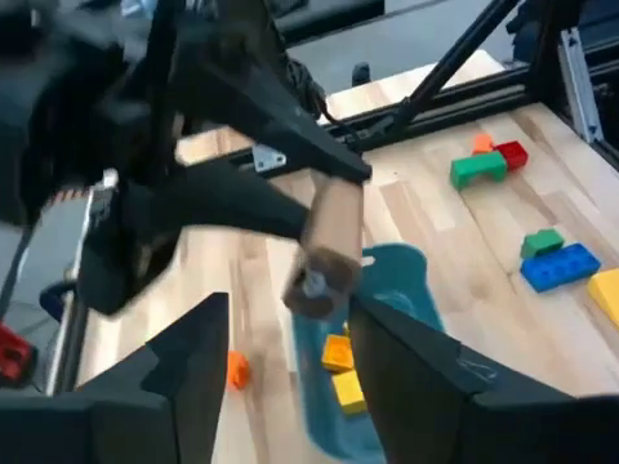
* **the blue block at <551, 270>_width (millimeters):** 34
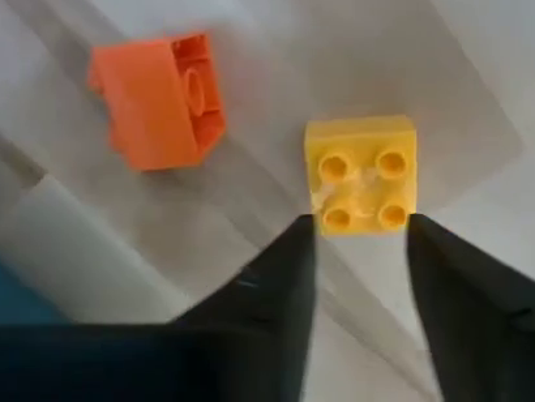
* **the orange block at <152, 76>_width (millimeters):** 29
